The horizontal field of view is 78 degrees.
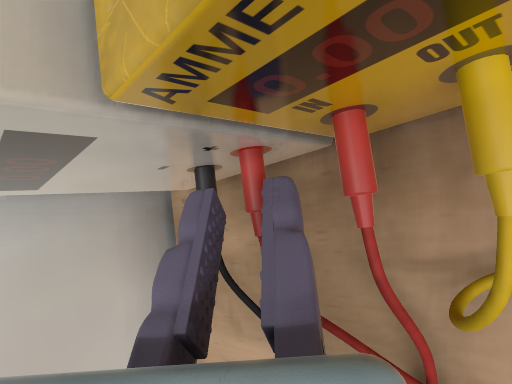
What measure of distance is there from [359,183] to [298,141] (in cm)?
4.2

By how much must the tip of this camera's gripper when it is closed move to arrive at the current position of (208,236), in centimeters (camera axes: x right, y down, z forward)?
(-1.9, 1.3, -1.6)

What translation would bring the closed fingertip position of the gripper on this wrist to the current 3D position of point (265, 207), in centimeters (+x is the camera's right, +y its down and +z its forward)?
(-0.1, 0.4, -1.7)

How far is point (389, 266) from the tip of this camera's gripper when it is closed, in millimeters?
60

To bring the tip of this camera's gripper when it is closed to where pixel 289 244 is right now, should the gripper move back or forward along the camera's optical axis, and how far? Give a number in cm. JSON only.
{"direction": "back", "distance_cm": 3.2}

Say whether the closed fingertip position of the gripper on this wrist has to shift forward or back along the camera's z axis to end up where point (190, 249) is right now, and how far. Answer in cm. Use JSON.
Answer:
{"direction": "back", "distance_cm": 2.4}

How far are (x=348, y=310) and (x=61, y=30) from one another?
14.5cm

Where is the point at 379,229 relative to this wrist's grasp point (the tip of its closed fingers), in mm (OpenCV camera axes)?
(48, 15, 13)

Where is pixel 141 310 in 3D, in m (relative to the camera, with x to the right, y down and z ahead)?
(-0.086, 0.089, 0.237)

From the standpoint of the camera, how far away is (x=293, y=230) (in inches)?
3.62

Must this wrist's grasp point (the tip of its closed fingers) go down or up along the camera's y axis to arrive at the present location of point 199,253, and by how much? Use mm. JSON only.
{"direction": "down", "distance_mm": 17}

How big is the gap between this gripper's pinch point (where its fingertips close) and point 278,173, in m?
0.055

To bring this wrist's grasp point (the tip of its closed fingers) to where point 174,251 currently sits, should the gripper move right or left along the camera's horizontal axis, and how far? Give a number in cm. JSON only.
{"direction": "left", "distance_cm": 2.8}

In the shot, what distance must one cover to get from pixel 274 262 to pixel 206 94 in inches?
1.80

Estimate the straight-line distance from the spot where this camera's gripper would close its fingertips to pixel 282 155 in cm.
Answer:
4.0

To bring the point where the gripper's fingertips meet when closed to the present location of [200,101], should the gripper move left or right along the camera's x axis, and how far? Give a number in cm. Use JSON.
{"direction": "left", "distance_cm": 1.7}

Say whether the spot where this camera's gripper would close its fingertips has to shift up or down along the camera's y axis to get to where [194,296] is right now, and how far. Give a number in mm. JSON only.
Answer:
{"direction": "down", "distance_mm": 27}

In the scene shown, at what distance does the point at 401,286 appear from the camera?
12.6cm

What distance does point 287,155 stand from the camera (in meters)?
0.154

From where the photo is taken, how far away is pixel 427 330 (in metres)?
0.120
